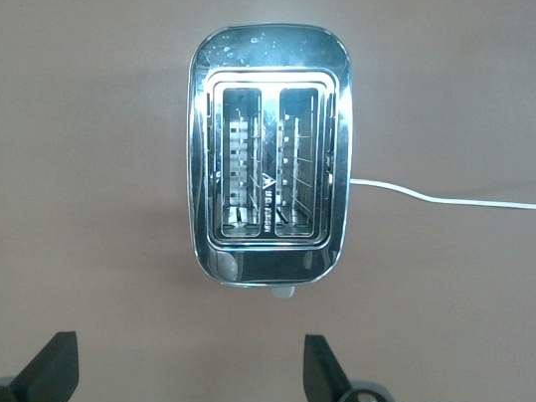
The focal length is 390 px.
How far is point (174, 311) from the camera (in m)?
0.58
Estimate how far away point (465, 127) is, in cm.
53.3
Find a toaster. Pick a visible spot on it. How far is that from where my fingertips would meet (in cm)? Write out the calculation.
Where the fingertips would meet: at (195, 343), depth ≈ 16.4 cm
Toaster: at (267, 152), depth ≈ 36.7 cm
Ahead = object depth − fingertip depth = 36.7 − 16.4 = 20.3 cm
Right of the fingertips ≈ 5.5 cm
Down from the fingertips ≈ -10.8 cm
Distance = √(ahead² + right² + down²) = √(20.3² + 5.5² + (-10.8)²) = 23.6 cm
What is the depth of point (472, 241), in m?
0.56
